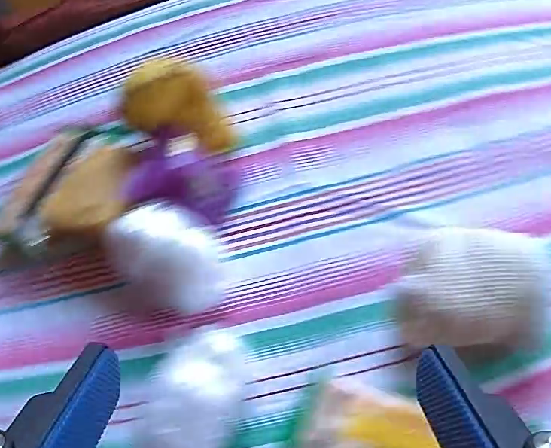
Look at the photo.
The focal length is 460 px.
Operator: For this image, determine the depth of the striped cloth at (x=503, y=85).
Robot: About 11.2in
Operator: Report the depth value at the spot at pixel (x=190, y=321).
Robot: About 9.2in
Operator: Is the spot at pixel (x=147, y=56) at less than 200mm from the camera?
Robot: No
